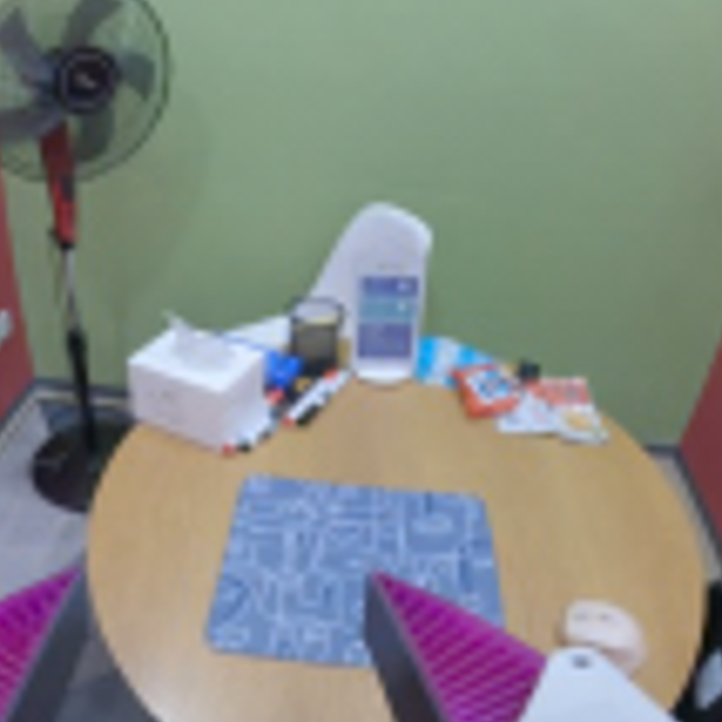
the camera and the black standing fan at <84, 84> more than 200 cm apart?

no

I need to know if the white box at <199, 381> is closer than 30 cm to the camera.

no

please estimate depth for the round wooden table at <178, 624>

approx. 51.2 cm

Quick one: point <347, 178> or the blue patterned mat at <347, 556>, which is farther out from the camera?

point <347, 178>

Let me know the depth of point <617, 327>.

approx. 178.6 cm

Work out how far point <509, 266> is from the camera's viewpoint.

approx. 168.7 cm

